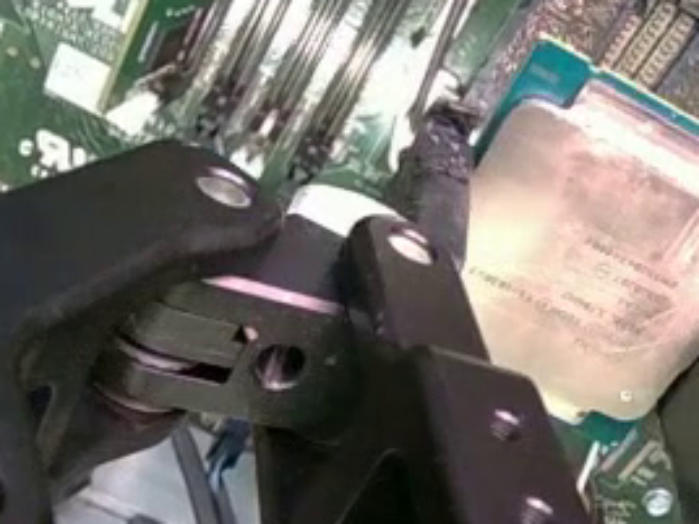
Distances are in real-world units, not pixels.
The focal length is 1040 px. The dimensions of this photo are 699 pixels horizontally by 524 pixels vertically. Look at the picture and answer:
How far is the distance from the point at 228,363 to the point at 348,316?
13 mm

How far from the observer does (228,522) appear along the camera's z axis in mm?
242

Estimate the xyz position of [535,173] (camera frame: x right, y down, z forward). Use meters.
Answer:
(0.025, -0.012, 0.136)

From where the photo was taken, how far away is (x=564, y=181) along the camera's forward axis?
0.446ft

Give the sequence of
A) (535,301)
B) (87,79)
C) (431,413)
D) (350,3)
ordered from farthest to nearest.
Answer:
1. (87,79)
2. (350,3)
3. (535,301)
4. (431,413)

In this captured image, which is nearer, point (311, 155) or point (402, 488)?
point (402, 488)

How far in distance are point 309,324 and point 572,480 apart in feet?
0.109

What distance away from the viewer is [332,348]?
106 mm

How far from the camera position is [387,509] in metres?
0.085

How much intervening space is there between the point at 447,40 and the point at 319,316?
0.386 feet

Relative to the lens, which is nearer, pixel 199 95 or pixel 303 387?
pixel 303 387

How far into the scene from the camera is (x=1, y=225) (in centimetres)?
8.9

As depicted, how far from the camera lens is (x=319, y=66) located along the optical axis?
215mm

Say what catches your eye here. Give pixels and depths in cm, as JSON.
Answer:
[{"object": "cpu", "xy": [629, 241], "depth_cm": 13.8}]

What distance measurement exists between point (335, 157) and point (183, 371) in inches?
5.01

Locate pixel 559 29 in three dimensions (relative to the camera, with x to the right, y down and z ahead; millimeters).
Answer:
(41, -45, 203)

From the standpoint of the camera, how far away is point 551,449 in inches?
3.31

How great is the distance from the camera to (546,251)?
0.462 feet
